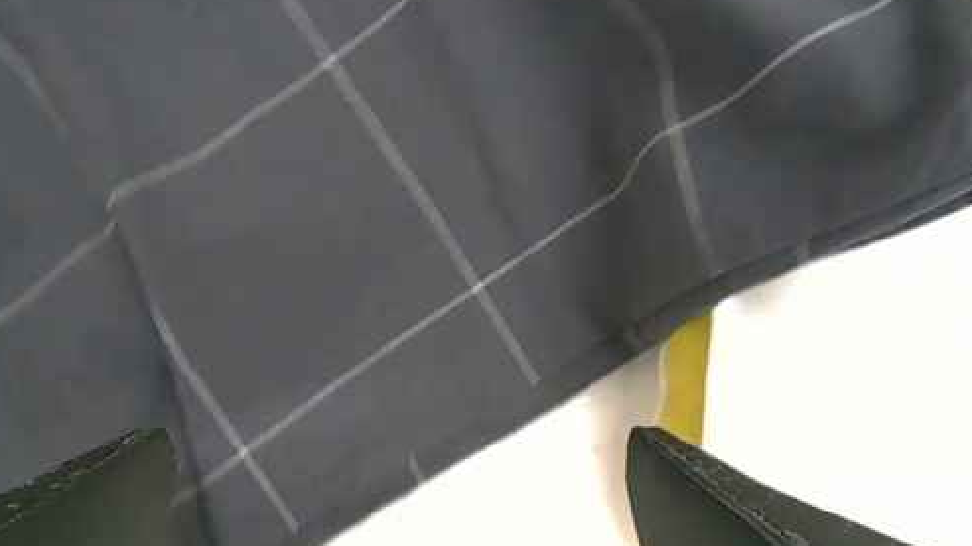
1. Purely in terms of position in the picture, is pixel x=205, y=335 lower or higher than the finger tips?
Higher.
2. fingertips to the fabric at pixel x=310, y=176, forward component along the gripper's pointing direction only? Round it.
About 13 cm.
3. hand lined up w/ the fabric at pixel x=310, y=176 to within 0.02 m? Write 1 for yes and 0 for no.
0
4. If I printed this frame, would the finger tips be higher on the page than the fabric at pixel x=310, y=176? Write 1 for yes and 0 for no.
0.
